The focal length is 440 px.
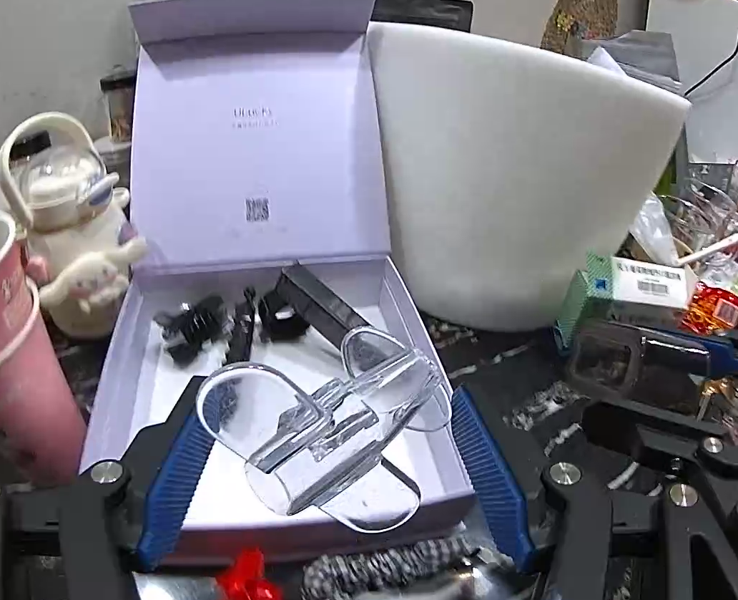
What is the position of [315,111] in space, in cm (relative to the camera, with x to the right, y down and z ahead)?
(-4.6, -16.7, 36.2)

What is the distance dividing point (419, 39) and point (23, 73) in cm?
47.0

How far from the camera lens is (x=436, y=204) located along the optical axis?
36.2 centimetres

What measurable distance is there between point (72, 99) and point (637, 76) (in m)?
0.735

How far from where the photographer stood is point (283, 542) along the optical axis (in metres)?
0.207

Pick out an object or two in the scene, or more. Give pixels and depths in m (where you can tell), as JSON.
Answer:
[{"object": "white character bottle", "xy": [84, 245], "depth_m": 0.279}, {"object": "clear plastic clip", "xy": [327, 431]}, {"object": "large white foam block", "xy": [511, 187], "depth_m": 0.324}, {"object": "red clip", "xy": [248, 588], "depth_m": 0.188}, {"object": "open lilac box", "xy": [400, 301], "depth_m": 0.352}]

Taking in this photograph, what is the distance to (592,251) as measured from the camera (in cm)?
34.9

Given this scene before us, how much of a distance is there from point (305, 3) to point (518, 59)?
19.9 centimetres

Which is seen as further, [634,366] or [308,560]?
[308,560]

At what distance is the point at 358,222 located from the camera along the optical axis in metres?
0.371

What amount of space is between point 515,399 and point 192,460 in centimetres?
29.6

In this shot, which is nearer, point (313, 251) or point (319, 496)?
point (319, 496)

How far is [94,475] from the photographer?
2.76 inches

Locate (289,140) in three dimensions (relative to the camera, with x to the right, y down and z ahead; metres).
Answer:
(-0.068, -0.137, 0.357)

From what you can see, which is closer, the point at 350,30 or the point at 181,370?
the point at 181,370

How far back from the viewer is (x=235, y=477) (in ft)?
0.859

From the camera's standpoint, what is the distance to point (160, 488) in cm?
7.3

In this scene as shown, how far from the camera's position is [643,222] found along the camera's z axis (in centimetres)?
37.0
